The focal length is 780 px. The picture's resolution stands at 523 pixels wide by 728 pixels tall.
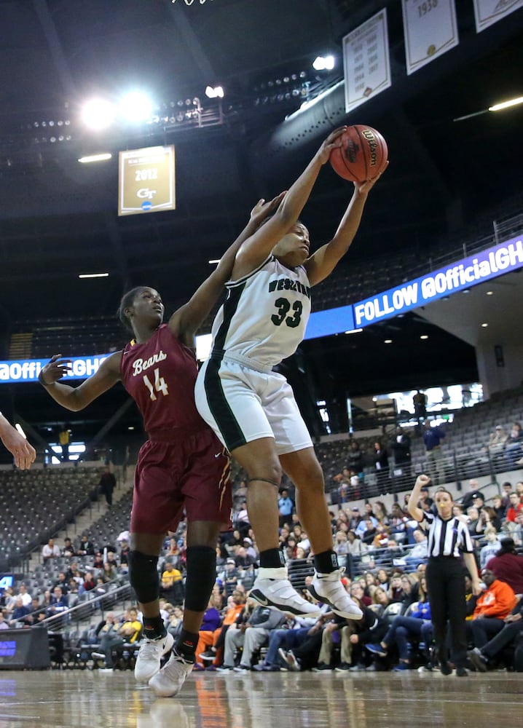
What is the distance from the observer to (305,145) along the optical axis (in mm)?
20719

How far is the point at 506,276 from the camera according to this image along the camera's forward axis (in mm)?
17766

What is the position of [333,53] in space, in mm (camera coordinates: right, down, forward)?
(1886, -8166, 20422)

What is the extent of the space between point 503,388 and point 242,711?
20.1 metres

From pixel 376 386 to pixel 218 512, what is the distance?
24851 millimetres

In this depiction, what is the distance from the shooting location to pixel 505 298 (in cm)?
1916

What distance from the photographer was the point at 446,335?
23.9 m

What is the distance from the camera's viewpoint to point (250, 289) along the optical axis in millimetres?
3676

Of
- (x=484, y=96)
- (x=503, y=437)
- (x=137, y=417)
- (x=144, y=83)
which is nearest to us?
(x=503, y=437)

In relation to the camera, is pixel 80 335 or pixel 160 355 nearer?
pixel 160 355

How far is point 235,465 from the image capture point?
75.2ft

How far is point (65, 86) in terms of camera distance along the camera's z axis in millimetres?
23109

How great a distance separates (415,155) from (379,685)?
19.2m

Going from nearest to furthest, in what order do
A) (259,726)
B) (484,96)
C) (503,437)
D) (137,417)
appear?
(259,726)
(503,437)
(484,96)
(137,417)

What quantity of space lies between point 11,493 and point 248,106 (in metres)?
14.2

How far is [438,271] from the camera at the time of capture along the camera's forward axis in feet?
58.9

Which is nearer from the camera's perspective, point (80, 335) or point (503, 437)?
point (503, 437)

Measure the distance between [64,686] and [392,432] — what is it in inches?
719

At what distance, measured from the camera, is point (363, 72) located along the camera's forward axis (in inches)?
684

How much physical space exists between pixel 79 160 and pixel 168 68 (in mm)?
3816

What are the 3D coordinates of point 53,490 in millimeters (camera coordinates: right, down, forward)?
(-6825, 4148, 25500)

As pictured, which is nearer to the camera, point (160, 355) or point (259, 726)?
point (259, 726)

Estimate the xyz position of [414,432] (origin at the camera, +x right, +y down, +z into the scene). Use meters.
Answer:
(4.07, 1.84, 20.73)
